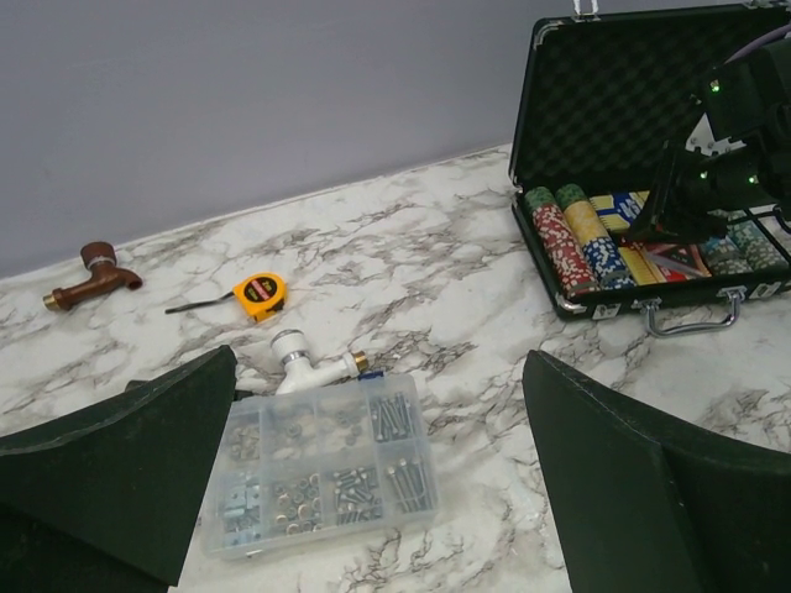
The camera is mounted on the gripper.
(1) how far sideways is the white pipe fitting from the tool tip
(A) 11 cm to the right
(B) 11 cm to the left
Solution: B
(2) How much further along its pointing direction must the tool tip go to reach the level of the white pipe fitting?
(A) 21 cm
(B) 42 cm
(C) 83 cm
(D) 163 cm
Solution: A
